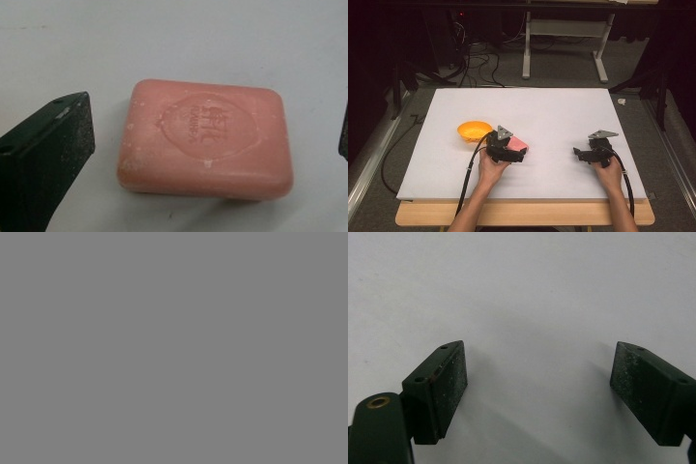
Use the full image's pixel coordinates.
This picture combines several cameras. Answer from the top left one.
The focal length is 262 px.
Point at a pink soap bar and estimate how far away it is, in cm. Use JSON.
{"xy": [205, 138], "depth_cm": 11.4}
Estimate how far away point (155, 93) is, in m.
0.125
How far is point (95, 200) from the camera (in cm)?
12.3
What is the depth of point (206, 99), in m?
0.125
